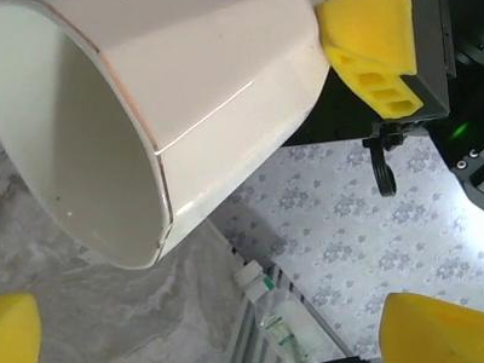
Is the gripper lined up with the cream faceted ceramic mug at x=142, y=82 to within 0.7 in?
No
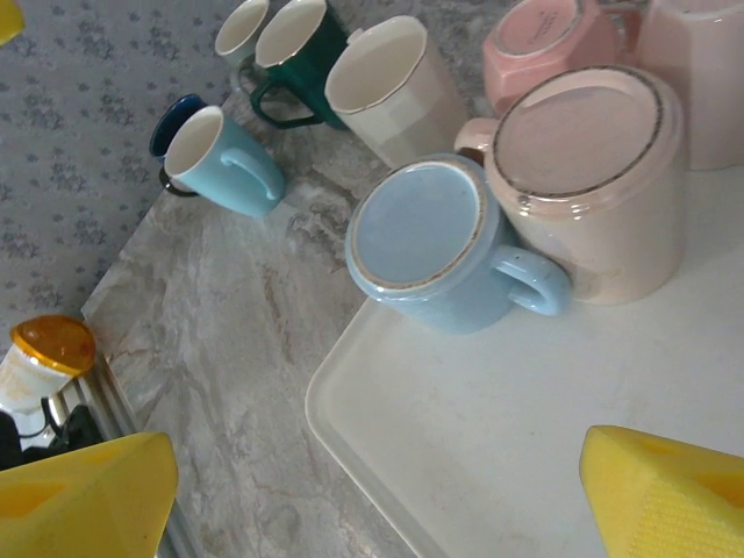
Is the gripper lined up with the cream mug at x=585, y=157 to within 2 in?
No
